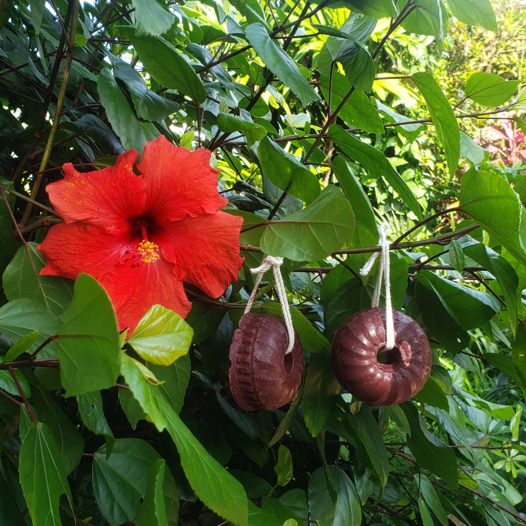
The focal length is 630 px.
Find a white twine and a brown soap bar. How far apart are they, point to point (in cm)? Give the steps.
White twine: at (386, 281), depth ≈ 45.3 cm
Brown soap bar: at (392, 365), depth ≈ 45.8 cm
Gap in the image plane ≈ 6.1 cm
Depth gap = 45.8 - 45.3 = 0.5 cm
Distance = √(gap in the image plane² + depth gap²) = √(6.1² + 0.5²) = 6.1 cm
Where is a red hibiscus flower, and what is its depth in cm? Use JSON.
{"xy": [144, 230], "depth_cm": 47.9}
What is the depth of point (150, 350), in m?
0.386
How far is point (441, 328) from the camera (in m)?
0.571
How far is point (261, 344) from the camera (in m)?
0.446
